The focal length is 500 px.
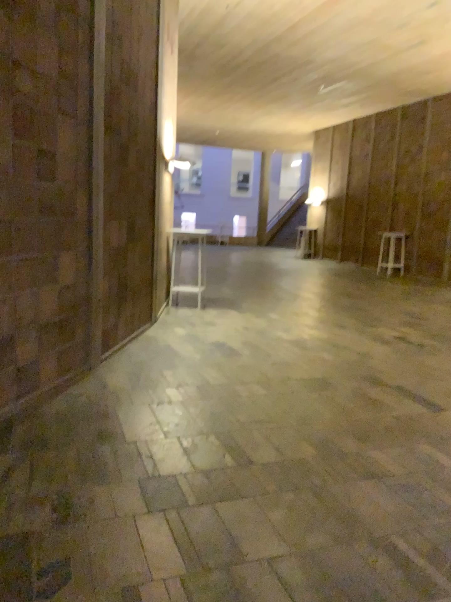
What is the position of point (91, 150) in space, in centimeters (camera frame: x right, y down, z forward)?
(-111, -120, 416)

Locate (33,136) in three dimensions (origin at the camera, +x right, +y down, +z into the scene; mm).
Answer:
(-1301, -1071, 3395)

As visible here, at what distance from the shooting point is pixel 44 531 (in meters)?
2.20

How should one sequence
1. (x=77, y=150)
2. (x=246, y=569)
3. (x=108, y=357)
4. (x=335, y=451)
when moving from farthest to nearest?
1. (x=108, y=357)
2. (x=77, y=150)
3. (x=335, y=451)
4. (x=246, y=569)

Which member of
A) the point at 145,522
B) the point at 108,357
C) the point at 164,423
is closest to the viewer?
the point at 145,522

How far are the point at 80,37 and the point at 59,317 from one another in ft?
7.09

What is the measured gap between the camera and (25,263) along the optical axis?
136 inches

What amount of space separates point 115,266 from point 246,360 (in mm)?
1555

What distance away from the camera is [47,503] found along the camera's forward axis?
2.42m

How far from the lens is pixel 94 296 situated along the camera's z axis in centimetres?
439

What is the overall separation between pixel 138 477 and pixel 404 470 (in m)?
1.54

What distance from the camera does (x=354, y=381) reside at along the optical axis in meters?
4.49

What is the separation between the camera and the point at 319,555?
216 cm

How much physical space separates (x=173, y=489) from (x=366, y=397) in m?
2.11

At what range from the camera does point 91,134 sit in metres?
4.14

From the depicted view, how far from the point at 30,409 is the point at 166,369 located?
129 centimetres

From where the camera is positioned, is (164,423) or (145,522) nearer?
(145,522)

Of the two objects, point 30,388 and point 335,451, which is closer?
point 335,451

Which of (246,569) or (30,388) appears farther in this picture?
(30,388)

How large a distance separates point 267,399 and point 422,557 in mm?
1923

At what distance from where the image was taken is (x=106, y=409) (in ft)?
11.8

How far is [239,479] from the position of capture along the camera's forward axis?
2738 mm

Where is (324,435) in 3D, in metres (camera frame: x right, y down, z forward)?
(0.67, 0.95, 3.38)
